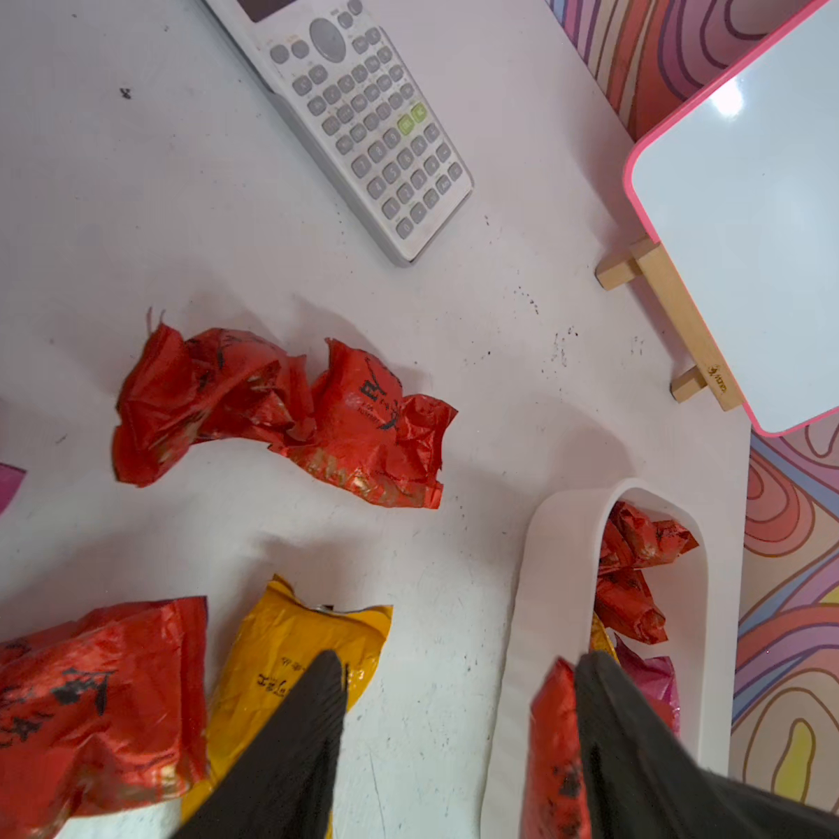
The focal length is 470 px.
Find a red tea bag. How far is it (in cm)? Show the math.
Location: (627, 610)
Opposite edges: (609, 573), (644, 643)
Size in pixels = √((644 - 609)² + (643 - 573)²) = 78 px
Actual size ≈ 5.5 cm
Distance = focal length · actual size / size in pixels = 470 · 5.5 / 78 = 33.1 cm
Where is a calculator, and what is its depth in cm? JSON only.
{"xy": [342, 89], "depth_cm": 23.0}
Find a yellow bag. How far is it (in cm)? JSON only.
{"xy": [287, 630], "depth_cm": 18.3}
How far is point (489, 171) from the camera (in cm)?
32.2
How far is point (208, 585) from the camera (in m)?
0.19
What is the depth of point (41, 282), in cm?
16.2
